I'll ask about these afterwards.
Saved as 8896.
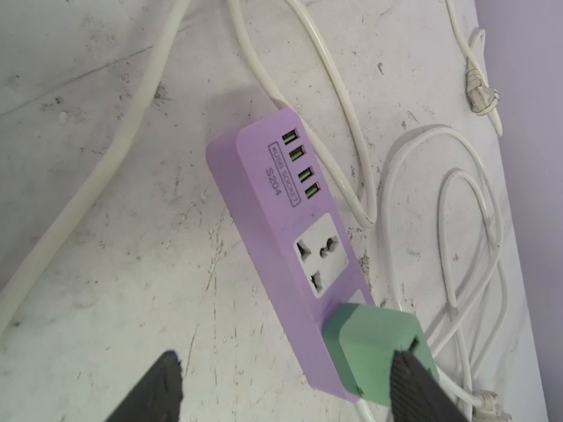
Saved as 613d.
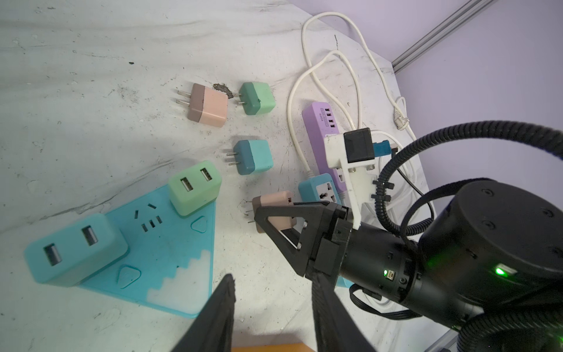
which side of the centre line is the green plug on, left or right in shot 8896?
right

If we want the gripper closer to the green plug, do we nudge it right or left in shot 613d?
left

